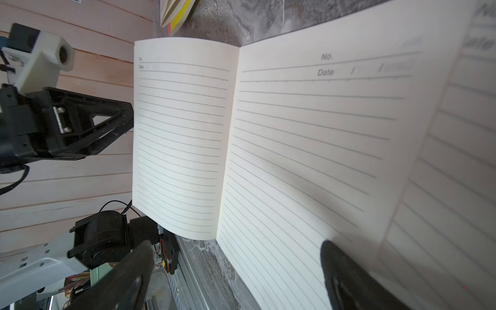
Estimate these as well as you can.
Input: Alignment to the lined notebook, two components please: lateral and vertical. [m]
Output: 0.051 m to the right; 0.050 m up.
